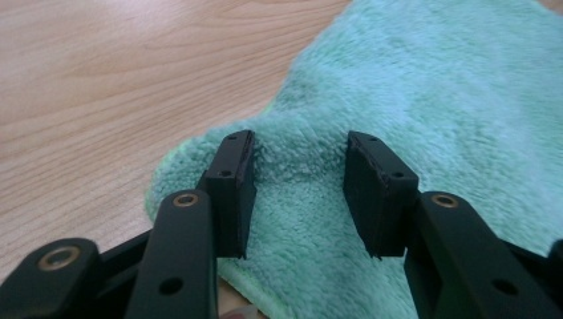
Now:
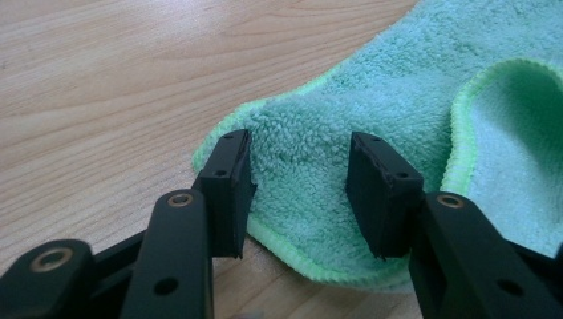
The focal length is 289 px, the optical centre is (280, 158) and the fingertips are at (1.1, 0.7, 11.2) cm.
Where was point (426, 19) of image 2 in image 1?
[358, 14]
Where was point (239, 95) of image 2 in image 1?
[160, 112]
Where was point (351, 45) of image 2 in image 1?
[280, 55]
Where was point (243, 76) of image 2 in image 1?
[165, 92]
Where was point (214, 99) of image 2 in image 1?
[132, 118]
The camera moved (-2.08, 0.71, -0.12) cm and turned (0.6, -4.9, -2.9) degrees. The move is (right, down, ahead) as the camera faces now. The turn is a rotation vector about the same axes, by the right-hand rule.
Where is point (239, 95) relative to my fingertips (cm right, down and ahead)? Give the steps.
Match in image 1: (160, 112)
Lens distortion: small
Without the rotation = (160, 112) rotated by (-0.6, 4.9, 2.9) degrees = (191, 111)
Shift in x = 191 - 239 = -48 px
Pixels from centre = 191 - 280 = -89 px
Depth = (focal length * move right - pixels from centre * move ahead) / shift = (289 * (-2.08) - (-89) * (-0.12)) / (-48) = (-601.12 - 10.68) / (-48) = -611.8 / (-48) = 12.7 cm
Right of the camera = (x - centre x) * depth / focal length = (239 - 280) * 12.7 / 289 = -1.8 cm
Down from the camera = (y - centre y) * depth / focal length = (95 - 158) * 12.7 / 289 = -2.8 cm
From the fingertips = (right, down, depth) - fingertips = (-1.8, -2.8, 12.7) - (1.1, 0.7, 11.2) = (-2.9, -3.5, 1.5) cm
Between the fingers? no
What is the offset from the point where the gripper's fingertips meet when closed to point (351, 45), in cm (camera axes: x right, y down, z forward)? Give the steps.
Match in image 1: (280, 55)
Lens distortion: small
Without the rotation = (280, 55) rotated by (-0.6, 4.9, 2.9) degrees = (310, 59)
Shift in x = 310 - 351 = -41 px
Pixels from centre = 310 - 280 = 30 px
Depth = (focal length * move right - pixels from centre * move ahead) / shift = (289 * (-2.08) - 30 * (-0.12)) / (-41) = (-601.12 - (-3.6)) / (-41) = -597.52 / (-41) = 14.6 cm
Right of the camera = (x - centre x) * depth / focal length = (351 - 280) * 14.6 / 289 = 3.6 cm
Down from the camera = (y - centre y) * depth / focal length = (45 - 158) * 14.6 / 289 = -5.7 cm
From the fingertips = (right, down, depth) - fingertips = (3.6, -5.7, 14.6) - (1.1, 0.7, 11.2) = (2.5, -6.4, 3.4) cm
Between the fingers? no
